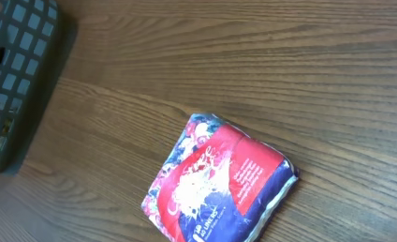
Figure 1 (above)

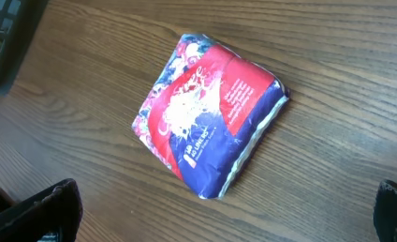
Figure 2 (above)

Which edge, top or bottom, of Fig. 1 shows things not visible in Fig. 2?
top
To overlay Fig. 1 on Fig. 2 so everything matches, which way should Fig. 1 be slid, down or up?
up
